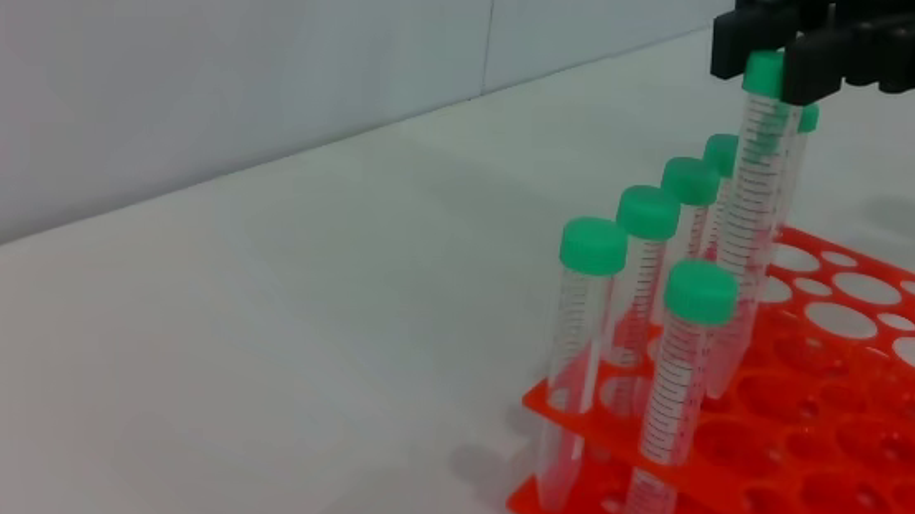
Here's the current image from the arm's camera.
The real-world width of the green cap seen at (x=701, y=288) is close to 1.9 centimeters.
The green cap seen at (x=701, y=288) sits 29.5 centimeters from the camera.
